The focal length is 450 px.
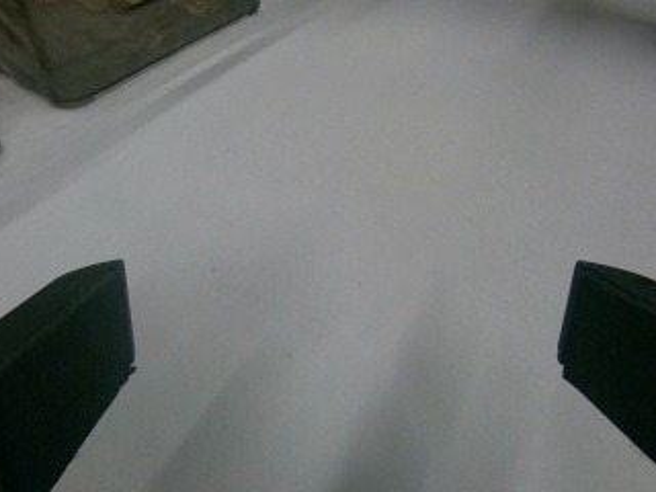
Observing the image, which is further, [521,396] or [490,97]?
[490,97]

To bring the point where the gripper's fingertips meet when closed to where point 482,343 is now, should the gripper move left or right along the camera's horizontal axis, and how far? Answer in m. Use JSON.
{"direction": "right", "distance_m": 0.048}

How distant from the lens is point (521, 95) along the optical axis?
10.38 inches

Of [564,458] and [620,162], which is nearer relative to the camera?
[564,458]

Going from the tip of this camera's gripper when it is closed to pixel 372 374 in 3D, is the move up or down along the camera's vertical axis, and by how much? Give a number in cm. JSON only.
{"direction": "down", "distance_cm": 3.2}

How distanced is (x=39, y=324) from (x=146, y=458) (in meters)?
0.07

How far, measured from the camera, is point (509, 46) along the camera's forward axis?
30.4cm

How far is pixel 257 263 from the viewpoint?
15.6 centimetres

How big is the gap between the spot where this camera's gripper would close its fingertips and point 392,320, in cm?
4.5

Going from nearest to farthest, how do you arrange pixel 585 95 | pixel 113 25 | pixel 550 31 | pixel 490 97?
pixel 113 25
pixel 490 97
pixel 585 95
pixel 550 31

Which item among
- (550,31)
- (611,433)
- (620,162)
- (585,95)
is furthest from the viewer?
(550,31)

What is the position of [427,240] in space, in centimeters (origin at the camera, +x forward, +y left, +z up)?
(17.7, -3.9, 0.2)

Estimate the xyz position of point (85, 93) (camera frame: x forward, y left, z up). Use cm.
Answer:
(19.1, 10.8, 6.8)

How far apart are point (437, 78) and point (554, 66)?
0.301ft

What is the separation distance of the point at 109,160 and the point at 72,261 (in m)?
0.05

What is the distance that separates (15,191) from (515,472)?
190 millimetres

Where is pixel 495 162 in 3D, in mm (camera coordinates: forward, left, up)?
(217, -79, 40)

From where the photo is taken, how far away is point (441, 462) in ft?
0.41

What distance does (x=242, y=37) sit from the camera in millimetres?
253

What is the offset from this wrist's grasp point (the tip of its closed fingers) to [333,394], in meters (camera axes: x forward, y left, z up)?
(0.017, 0.002, -0.036)

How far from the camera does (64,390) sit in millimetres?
65

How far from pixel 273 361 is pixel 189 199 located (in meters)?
0.07

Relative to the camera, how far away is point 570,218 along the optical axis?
0.20 metres

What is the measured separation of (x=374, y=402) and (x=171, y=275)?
0.08 m

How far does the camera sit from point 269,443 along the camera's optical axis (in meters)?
0.12

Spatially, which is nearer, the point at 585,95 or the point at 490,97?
the point at 490,97

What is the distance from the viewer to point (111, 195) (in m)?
0.16
